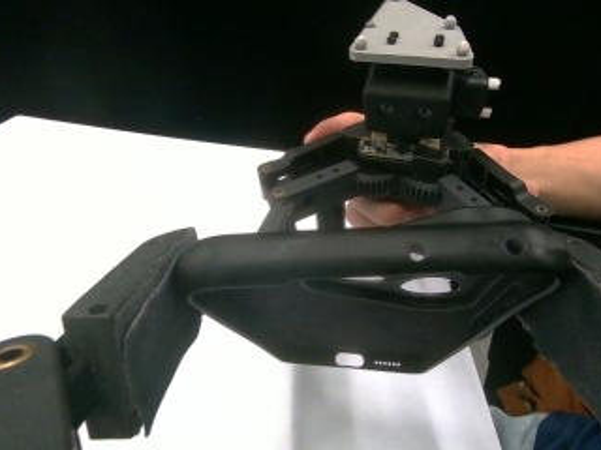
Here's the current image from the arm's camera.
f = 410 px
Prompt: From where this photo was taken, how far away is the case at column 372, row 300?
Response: 10.0 centimeters

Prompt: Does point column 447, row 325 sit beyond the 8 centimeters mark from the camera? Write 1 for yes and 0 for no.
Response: 1

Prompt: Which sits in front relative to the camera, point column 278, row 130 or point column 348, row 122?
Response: Point column 348, row 122

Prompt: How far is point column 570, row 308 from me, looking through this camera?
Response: 7.8 centimeters

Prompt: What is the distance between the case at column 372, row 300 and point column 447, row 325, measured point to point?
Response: 2.5 centimeters

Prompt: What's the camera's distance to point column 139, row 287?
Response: 7.3 centimeters

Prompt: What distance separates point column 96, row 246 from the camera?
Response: 33.4 centimeters

